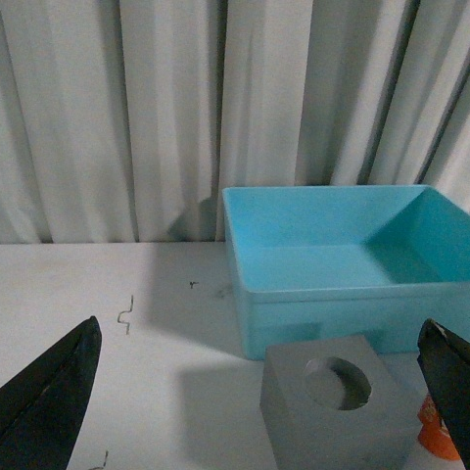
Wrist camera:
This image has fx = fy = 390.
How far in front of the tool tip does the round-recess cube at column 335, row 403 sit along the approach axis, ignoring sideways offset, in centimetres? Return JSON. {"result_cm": 11.5}
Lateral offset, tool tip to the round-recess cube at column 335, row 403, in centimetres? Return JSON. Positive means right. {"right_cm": 8.1}
